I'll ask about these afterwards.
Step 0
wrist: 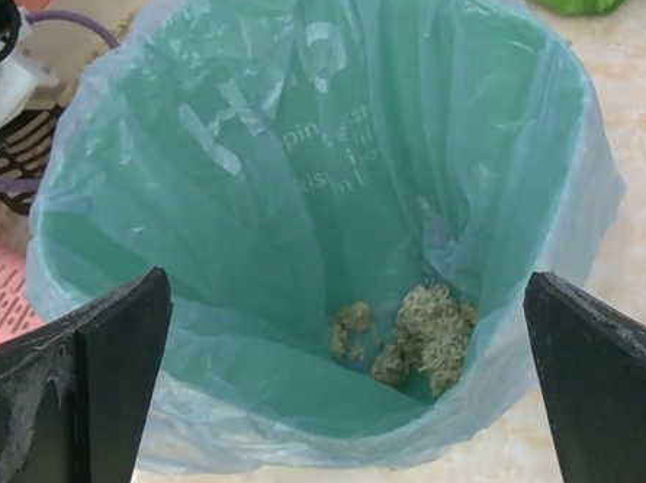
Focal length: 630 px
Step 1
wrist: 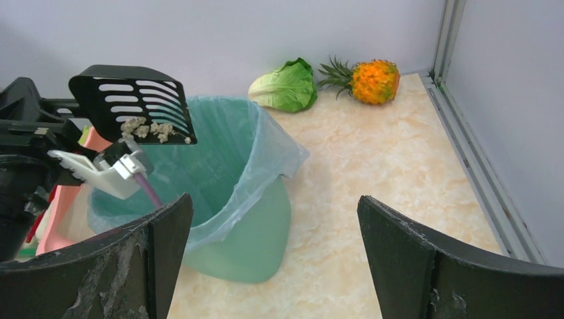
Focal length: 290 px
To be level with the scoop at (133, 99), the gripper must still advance 7 inches.
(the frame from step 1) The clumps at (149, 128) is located 9 inches from the end effector's fingertips.
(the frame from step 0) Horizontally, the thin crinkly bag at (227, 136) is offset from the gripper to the left.
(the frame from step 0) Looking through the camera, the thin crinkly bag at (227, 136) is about 14 inches away.
